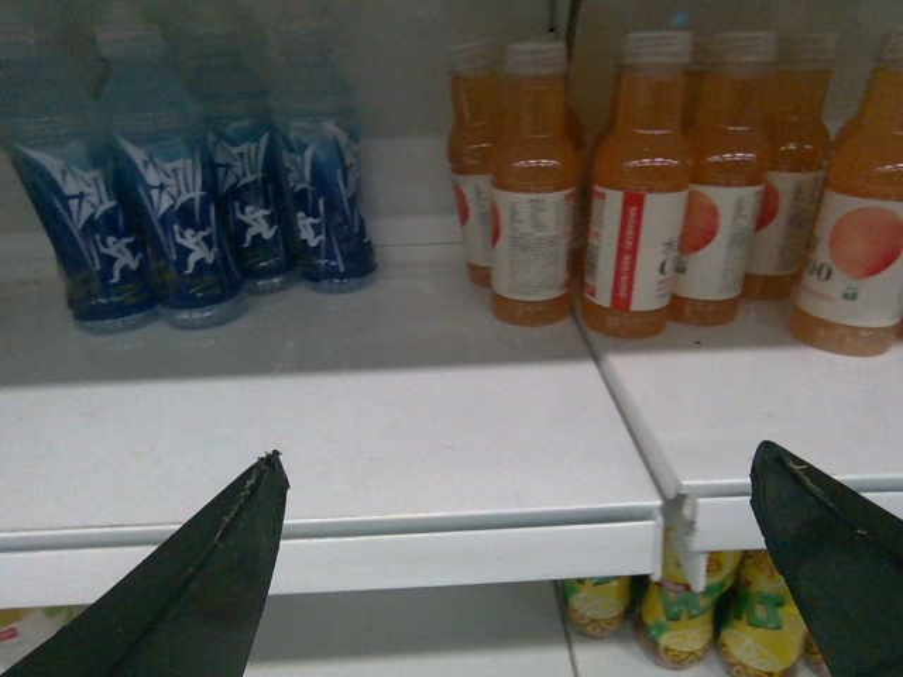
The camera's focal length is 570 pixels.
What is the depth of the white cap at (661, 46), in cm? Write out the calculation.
Real size ≈ 4.0 cm
Edge pixels: (622, 48), (690, 46)
Apparent size = √((690 − 622)² + (48 − 46)²) = 68 px
Distance from the camera = focal length × real size ÷ apparent size = 570 × 4.0 ÷ 68 = 33.5 cm
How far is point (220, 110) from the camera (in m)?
0.431
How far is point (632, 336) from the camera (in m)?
0.409
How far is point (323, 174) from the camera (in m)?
0.454
